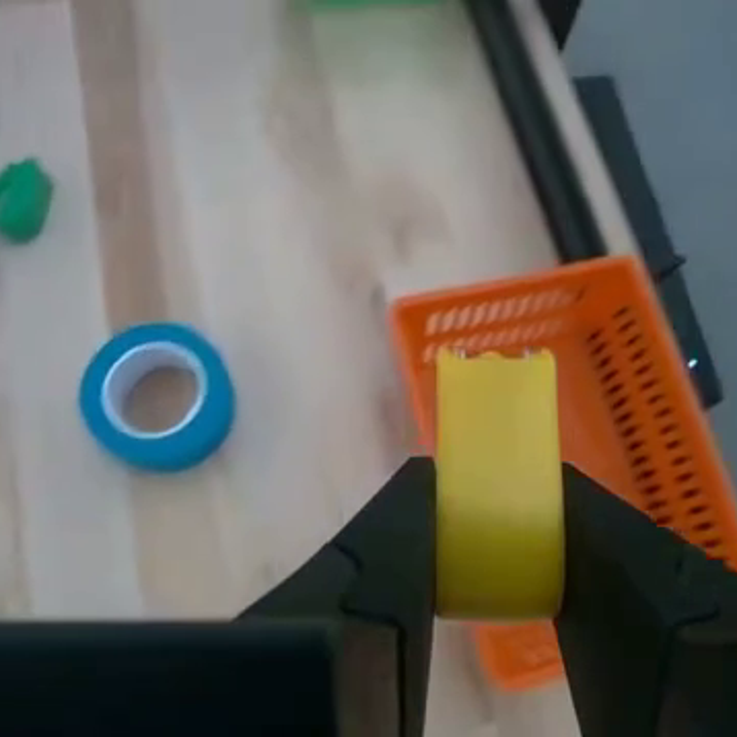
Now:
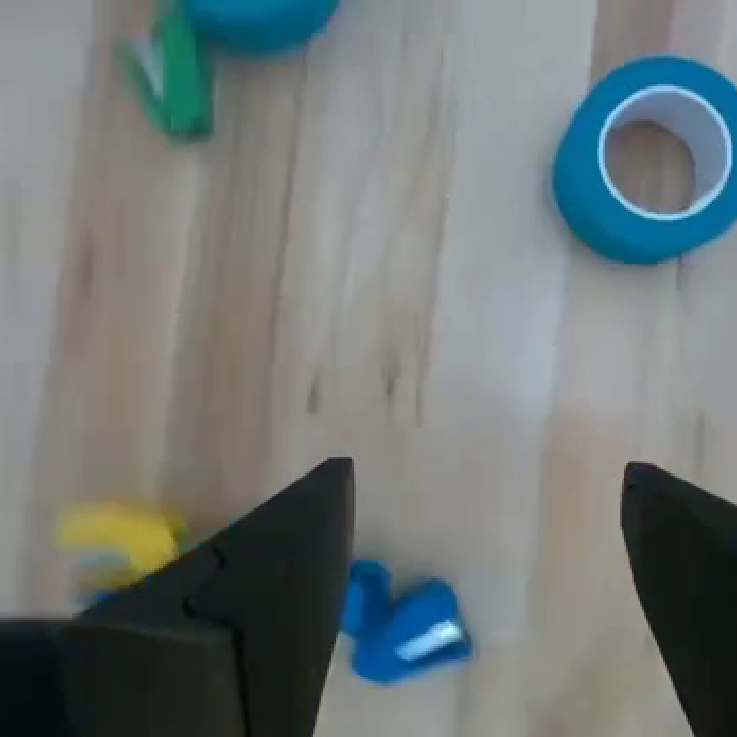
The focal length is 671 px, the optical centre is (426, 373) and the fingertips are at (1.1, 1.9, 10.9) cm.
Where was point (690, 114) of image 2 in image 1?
[168, 356]
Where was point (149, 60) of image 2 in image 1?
out of view
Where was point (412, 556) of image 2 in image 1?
out of view
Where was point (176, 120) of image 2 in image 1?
out of view
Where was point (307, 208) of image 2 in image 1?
out of view
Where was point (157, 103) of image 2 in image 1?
out of view
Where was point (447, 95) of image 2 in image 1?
out of view
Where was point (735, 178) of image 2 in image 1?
[213, 388]
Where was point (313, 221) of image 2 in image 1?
out of view
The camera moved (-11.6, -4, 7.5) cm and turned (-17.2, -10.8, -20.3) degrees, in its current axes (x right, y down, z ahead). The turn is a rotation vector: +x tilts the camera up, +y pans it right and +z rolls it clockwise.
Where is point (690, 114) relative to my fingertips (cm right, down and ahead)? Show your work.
Match in image 1: (168, 356)
Lens distortion: small
Without the rotation = (168, 356) rotated by (17.2, 10.8, 20.3) degrees = (348, 86)
Disparity in x = 348 - 690 = -342 px
Pixels from centre = 348 - 426 = -78 px
Depth = (focal length * move right - pixels from centre * move ahead) / disparity = (671 * (-11.6) - (-78) * 7.5) / (-342) = (-7783.6 - (-585)) / (-342) = -7198.6 / (-342) = 21.0 cm
Right of the camera = (x - centre x) * depth / focal length = (690 - 426) * 21.0 / 671 = 8.3 cm
Down from the camera = (y - centre y) * depth / focal length = (114 - 373) * 21.0 / 671 = -8.1 cm
From the fingertips = (right, down, depth) - fingertips = (8.3, -8.1, 21.0) - (1.1, 1.9, 10.9) = (7.2, -10.0, 10.1) cm
Between the fingers? no
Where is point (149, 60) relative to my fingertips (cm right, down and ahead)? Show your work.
Match in image 1: out of view, so can't triangulate
Depth by eye ~ 21.8 cm
Right of the camera ~ -9.1 cm
Down from the camera ~ -10.3 cm
From the fingertips = (right, down, depth) - fingertips = (-9.1, -10.3, 21.8) - (1.1, 1.9, 10.9) = (-10.2, -12.2, 10.9) cm
Between the fingers? no
